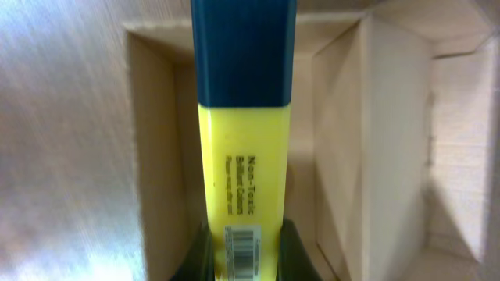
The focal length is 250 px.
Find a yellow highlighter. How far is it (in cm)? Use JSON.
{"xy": [244, 28], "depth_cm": 6.1}
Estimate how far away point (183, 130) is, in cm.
24.3
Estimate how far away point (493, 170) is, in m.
0.22
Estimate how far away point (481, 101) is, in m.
0.21
